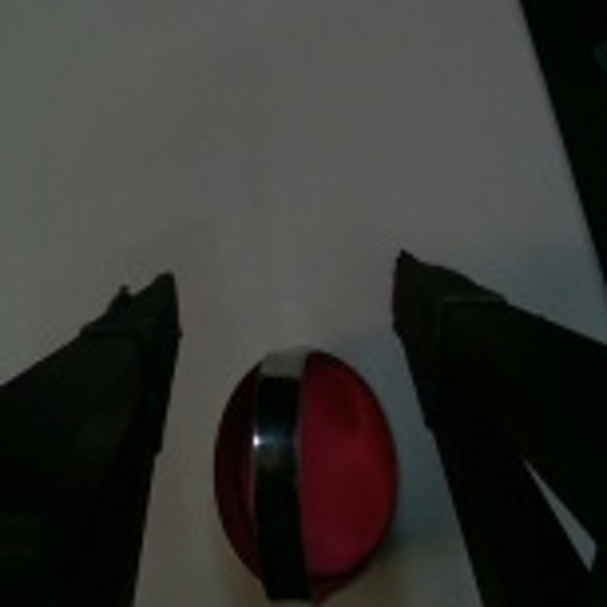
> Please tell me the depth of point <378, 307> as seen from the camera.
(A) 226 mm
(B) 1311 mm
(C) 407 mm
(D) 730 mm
(A) 226 mm
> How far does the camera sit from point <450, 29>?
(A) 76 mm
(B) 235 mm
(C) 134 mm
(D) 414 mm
(B) 235 mm
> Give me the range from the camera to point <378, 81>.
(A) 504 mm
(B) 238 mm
(B) 238 mm
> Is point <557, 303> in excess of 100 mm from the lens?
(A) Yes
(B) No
(A) Yes
